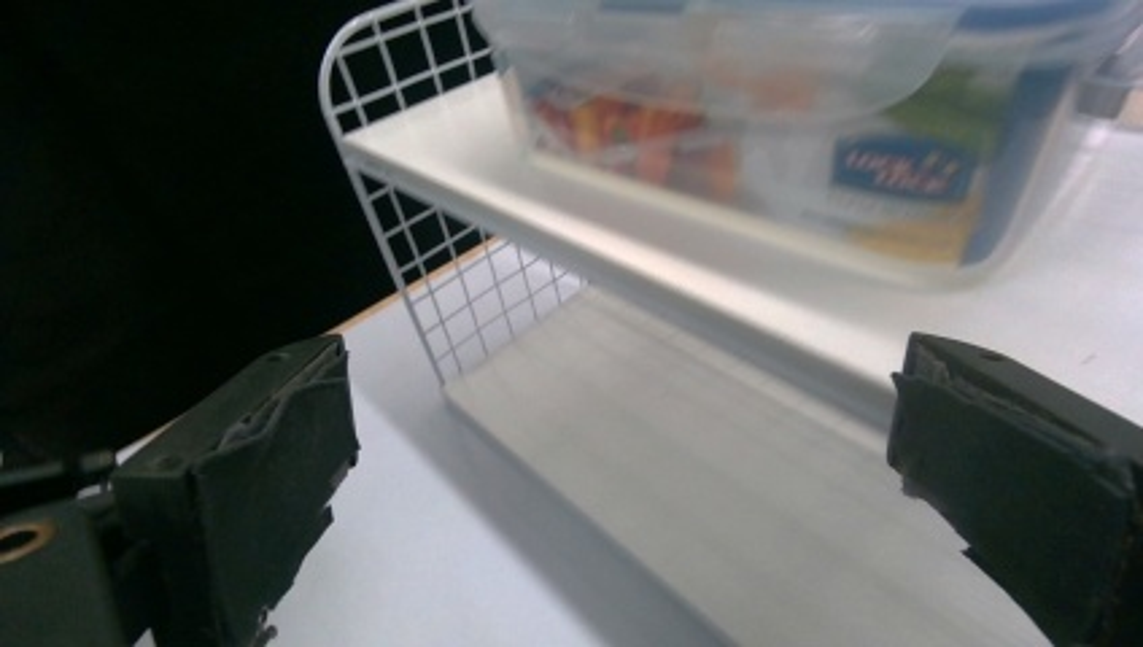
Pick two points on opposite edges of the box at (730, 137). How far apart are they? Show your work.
Actual size ≈ 17.1 cm
Edges: (524, 137), (1060, 137)
Apparent size = 1060 - 524 = 536 px
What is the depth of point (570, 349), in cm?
43.4
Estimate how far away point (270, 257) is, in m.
1.175
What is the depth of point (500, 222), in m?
0.226
